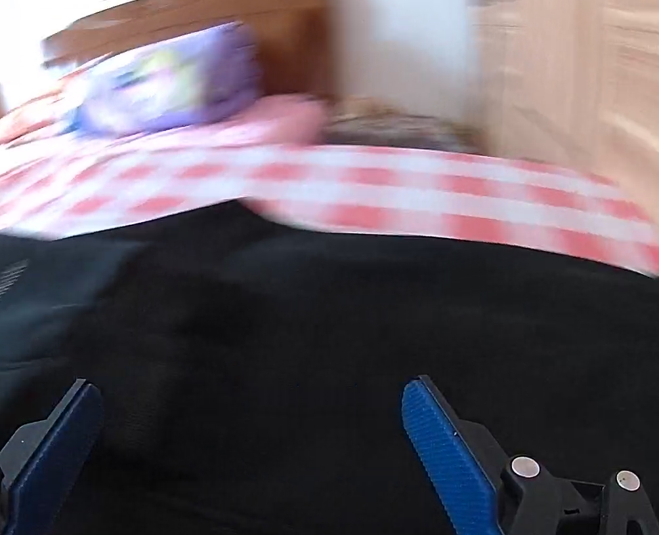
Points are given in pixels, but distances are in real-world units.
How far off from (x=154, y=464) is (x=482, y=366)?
0.539 feet

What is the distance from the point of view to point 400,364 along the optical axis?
200 mm

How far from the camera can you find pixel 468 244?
27.6 cm

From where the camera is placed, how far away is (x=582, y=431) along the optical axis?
0.154 meters

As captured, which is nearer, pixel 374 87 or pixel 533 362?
pixel 533 362

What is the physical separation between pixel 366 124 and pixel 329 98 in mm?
270

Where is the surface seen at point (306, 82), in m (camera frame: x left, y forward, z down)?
(0.071, 1.614, -0.791)

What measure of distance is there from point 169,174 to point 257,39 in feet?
4.293

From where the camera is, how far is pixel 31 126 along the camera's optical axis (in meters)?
1.368

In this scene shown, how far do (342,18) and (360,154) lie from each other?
4.549ft

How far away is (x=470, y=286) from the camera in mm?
238

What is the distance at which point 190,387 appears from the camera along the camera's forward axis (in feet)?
0.613

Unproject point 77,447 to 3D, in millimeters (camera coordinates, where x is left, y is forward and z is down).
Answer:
(59, 77, 44)

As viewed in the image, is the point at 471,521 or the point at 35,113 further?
the point at 35,113

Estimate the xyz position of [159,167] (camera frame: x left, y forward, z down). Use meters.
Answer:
(0.240, 0.538, -0.147)

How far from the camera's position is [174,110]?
3.806ft

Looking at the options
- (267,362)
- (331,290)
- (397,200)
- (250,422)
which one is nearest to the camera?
(250,422)

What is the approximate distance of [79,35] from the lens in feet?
5.433

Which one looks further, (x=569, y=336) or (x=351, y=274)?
(x=351, y=274)

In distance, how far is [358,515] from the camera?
5.51 inches

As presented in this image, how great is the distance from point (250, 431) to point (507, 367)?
0.131m

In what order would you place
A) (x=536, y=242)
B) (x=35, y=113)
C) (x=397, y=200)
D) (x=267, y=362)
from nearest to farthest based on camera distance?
(x=267, y=362) < (x=536, y=242) < (x=397, y=200) < (x=35, y=113)

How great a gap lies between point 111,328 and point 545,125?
89.1 cm
